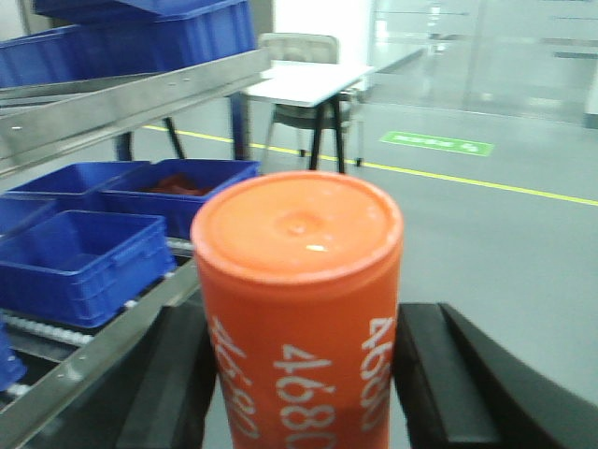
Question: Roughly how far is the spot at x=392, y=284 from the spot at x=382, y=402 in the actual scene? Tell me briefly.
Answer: Roughly 0.03 m in a straight line.

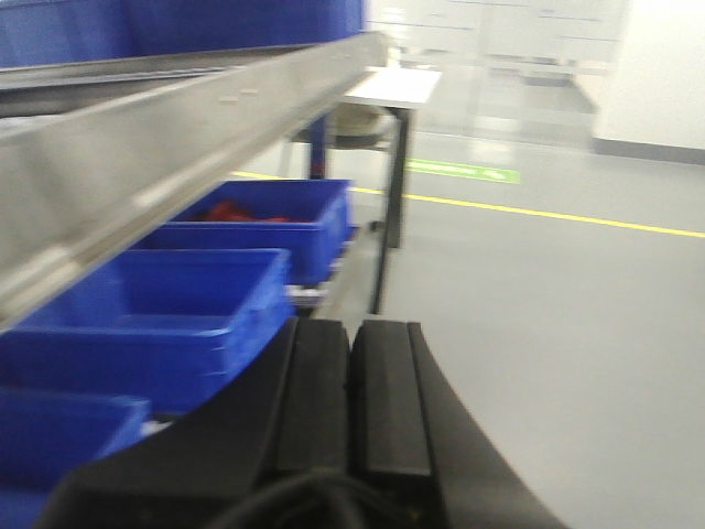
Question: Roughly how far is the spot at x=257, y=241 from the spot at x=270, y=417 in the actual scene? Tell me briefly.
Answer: Roughly 1.17 m in a straight line.

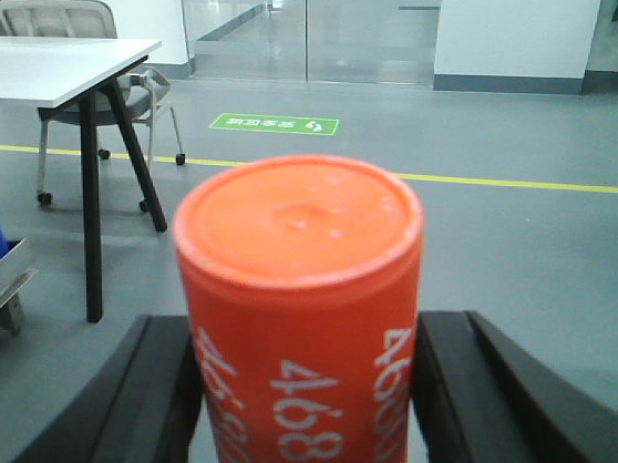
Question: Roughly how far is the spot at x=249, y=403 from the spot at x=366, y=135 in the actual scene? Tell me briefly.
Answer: Roughly 3.01 m in a straight line.

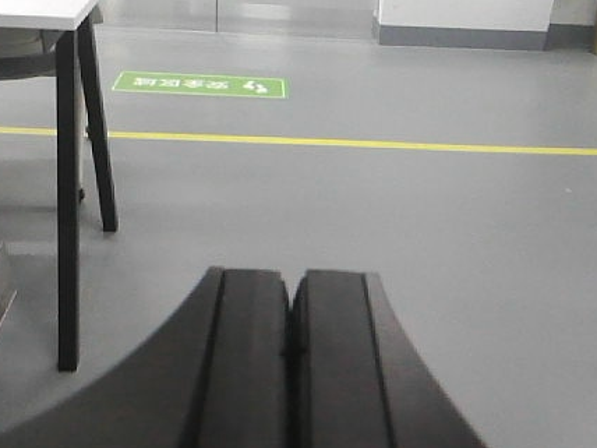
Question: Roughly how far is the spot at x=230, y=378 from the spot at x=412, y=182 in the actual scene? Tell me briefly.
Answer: Roughly 2.27 m in a straight line.

